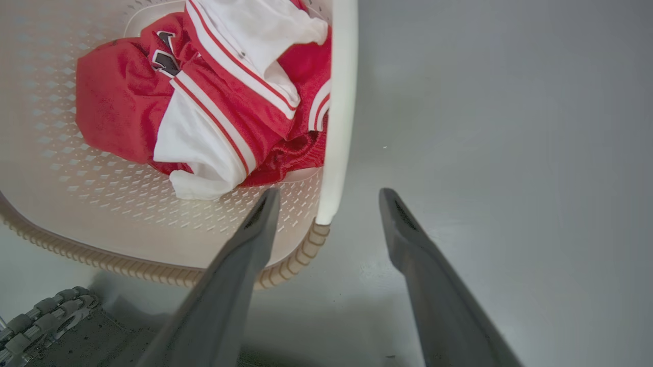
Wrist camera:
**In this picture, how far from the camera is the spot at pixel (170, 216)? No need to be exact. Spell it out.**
twenty-four centimetres

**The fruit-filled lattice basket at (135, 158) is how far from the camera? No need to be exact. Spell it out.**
not in frame

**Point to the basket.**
(76, 204)

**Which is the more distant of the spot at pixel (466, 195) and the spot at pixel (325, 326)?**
the spot at pixel (325, 326)

